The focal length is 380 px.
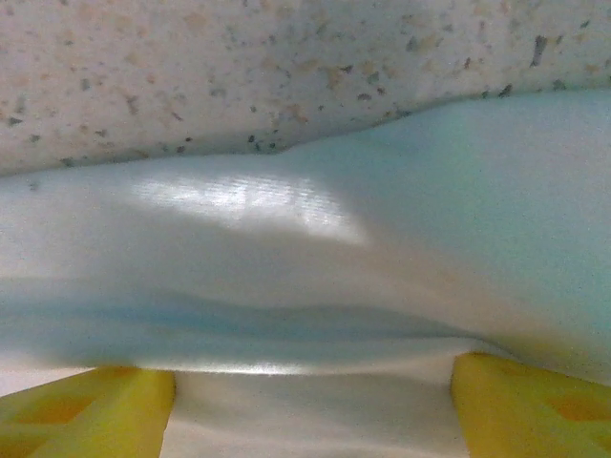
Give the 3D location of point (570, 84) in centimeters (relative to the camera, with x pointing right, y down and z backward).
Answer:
(4.8, -2.7, -6.8)

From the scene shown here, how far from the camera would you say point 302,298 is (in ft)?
0.264

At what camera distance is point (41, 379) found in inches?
3.52

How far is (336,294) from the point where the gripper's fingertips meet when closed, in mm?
26

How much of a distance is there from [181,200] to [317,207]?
0.089ft

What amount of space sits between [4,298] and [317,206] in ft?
0.248

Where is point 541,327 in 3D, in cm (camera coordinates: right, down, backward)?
(5.0, 2.0, -7.8)

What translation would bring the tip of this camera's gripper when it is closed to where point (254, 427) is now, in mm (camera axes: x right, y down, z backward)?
(-15, 15, 0)

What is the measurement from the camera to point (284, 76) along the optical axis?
0.071 meters

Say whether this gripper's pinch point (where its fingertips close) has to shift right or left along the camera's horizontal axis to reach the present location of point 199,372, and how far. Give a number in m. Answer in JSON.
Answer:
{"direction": "left", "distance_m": 0.028}

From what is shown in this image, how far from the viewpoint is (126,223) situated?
78 millimetres

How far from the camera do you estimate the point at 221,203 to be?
0.074 meters

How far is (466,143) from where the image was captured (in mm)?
70

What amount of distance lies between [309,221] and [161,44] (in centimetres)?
4.4

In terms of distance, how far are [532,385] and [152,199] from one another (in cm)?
8.3

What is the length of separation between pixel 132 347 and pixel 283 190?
0.048 metres

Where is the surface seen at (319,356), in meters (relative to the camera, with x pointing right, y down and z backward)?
(0.003, 0.027, -0.082)

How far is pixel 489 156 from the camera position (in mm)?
71

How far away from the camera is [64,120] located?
77 mm

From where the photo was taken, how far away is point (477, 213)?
0.072m
